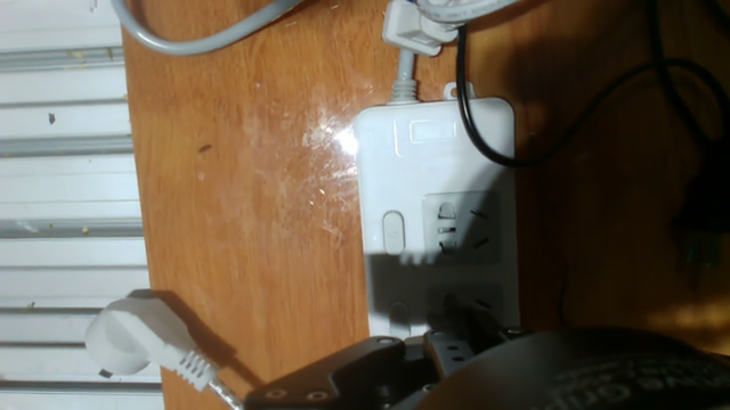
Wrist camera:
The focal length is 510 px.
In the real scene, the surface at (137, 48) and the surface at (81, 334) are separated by 164 mm, point to point.
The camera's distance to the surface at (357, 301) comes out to 272 mm.
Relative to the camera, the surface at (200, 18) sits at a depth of 259 mm.
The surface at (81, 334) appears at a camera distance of 296 mm.
